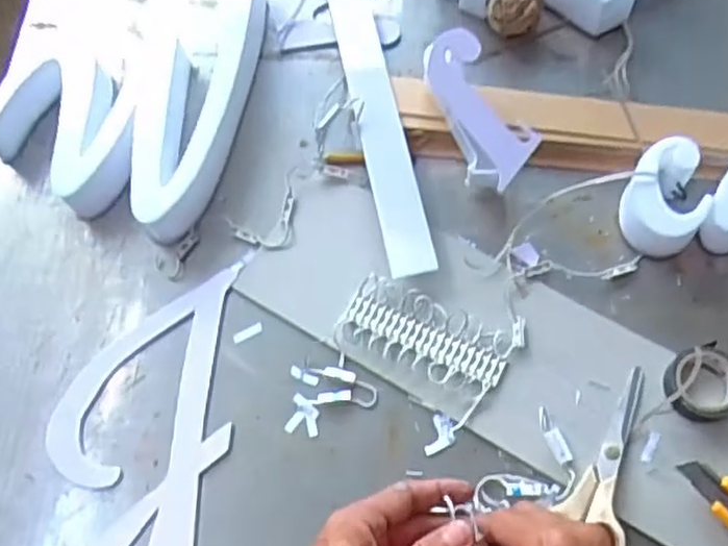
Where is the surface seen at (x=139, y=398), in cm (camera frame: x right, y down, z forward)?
(-18.4, 10.3, 60.2)

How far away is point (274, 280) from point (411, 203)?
135 mm

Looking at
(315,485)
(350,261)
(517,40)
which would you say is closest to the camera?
(315,485)

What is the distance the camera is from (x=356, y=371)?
59.0 centimetres

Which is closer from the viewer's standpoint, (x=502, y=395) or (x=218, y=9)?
(x=502, y=395)

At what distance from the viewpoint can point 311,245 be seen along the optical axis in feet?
2.09

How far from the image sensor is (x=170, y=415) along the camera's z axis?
0.59 metres

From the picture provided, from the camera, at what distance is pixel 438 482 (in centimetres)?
45.1

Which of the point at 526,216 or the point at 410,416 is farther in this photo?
the point at 526,216

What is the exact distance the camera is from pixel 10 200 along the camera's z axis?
0.69 meters

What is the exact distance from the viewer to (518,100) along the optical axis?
627 mm

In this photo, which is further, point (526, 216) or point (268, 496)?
point (526, 216)

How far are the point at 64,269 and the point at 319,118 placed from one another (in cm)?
26.6

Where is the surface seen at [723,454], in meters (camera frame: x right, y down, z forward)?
(0.276, 0.139, 0.536)

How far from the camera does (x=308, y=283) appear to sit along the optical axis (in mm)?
623

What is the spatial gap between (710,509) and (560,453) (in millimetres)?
115

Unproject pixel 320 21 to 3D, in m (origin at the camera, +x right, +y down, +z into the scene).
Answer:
(-0.043, -0.250, 0.735)

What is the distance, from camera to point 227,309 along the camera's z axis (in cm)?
62.6

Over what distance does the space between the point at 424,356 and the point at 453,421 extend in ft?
0.19

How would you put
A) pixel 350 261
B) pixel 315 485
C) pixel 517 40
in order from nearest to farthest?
pixel 315 485, pixel 350 261, pixel 517 40

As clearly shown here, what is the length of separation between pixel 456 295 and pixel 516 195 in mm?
121

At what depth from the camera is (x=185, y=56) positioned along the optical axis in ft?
2.36

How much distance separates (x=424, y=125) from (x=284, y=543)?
377mm
